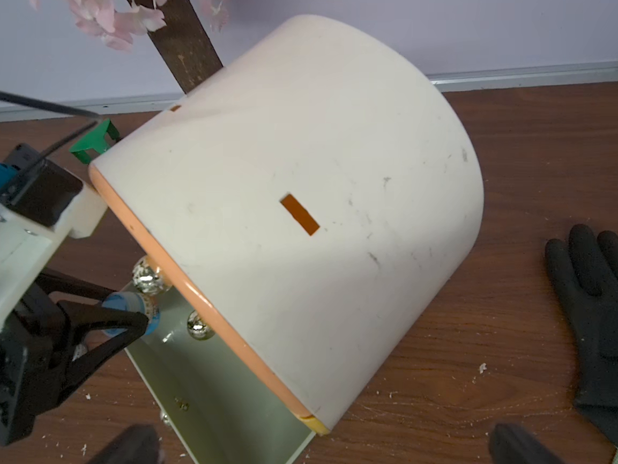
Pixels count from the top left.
Q: From where this photo was taken, how far away is the point at x=550, y=79?
A: about 52.0 cm
Q: From where this photo was taken, how far away is the point at x=34, y=441?
A: about 39.2 cm
Q: From where this photo was taken, how far away is the point at x=92, y=210?
A: about 22.9 cm
